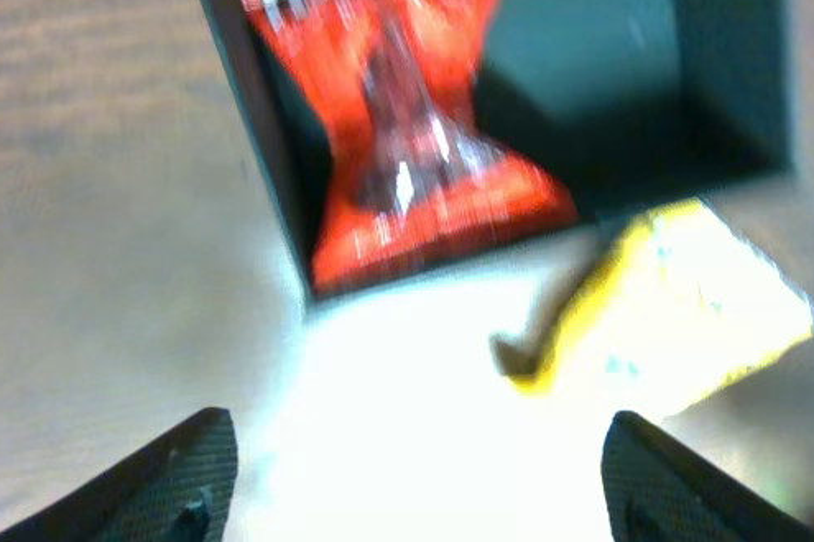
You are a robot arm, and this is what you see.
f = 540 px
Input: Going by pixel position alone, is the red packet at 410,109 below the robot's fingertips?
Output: No.
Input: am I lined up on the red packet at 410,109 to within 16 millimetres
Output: no
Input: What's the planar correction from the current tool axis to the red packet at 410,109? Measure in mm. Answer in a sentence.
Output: It's 1 millimetre to the left and 28 millimetres up in the gripper's frame.
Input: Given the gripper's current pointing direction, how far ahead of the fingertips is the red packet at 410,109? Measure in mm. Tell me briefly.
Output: Close to 144 millimetres.
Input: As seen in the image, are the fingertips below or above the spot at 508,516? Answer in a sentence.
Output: The fingertips appear above the spot at 508,516 in the image.
